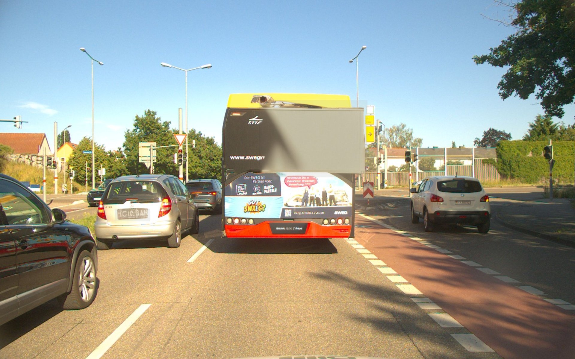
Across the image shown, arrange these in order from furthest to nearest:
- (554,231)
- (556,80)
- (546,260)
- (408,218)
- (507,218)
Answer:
(408,218) → (507,218) → (556,80) → (554,231) → (546,260)

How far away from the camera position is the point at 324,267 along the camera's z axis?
8284 millimetres

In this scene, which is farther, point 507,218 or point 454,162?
point 454,162

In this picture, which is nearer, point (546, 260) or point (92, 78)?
point (546, 260)

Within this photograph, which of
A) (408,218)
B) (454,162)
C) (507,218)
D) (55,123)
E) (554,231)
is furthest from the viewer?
(454,162)

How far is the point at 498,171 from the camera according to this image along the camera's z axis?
66456 millimetres

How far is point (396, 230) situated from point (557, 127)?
7183 centimetres

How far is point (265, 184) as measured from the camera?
9012 millimetres

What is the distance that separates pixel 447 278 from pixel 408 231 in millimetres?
6738

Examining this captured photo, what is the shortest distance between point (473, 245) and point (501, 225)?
524 centimetres

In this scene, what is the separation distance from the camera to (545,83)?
47.7ft

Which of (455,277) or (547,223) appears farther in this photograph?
(547,223)

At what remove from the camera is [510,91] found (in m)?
15.3

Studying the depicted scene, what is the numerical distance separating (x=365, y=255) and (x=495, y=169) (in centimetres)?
6274

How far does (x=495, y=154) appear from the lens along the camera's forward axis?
6648cm

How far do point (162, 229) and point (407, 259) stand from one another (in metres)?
5.07

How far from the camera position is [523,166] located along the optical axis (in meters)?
65.0

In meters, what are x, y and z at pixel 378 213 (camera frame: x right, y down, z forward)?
(3.69, 1.50, 20.65)

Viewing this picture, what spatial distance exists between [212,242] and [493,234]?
7.65 metres

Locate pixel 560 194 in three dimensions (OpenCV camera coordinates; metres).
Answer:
(16.92, 1.08, 30.54)

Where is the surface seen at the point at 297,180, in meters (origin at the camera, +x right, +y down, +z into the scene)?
(0.10, 0.06, 9.14)

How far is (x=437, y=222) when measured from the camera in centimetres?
1354

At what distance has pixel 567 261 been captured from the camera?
9.07 meters
